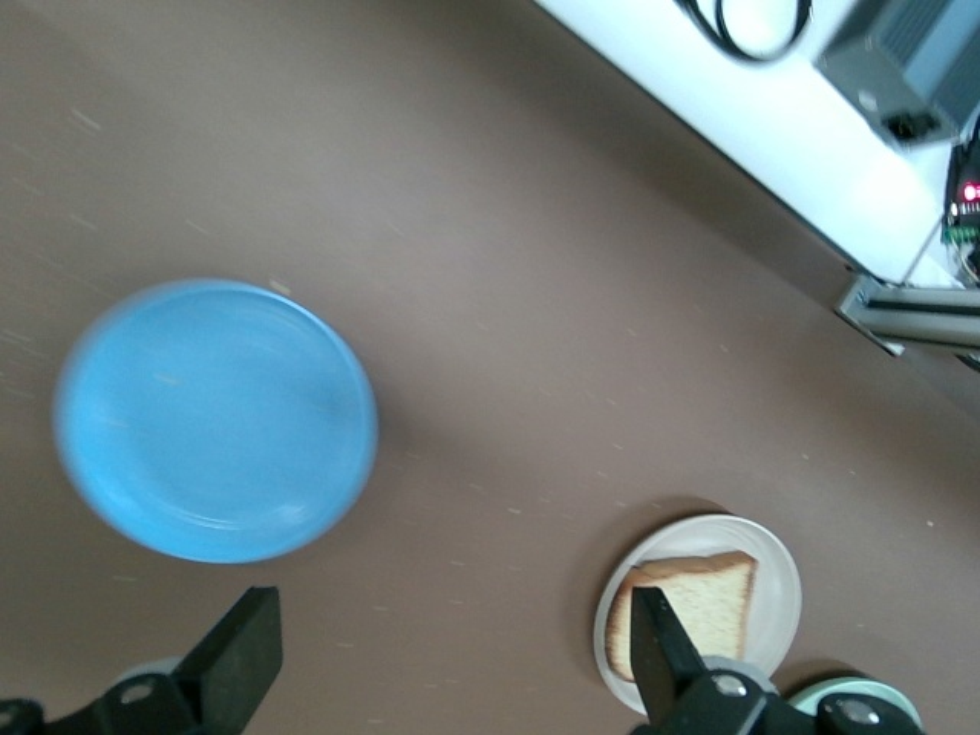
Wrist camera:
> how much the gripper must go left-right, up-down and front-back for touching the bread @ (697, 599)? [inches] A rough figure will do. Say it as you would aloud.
right by eight inches, down by seven inches, forward by fourteen inches
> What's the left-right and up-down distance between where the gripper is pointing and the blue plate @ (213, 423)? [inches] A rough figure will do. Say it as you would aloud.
left by eight inches, up by zero inches
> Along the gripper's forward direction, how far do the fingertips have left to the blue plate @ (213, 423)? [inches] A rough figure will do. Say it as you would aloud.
ten inches
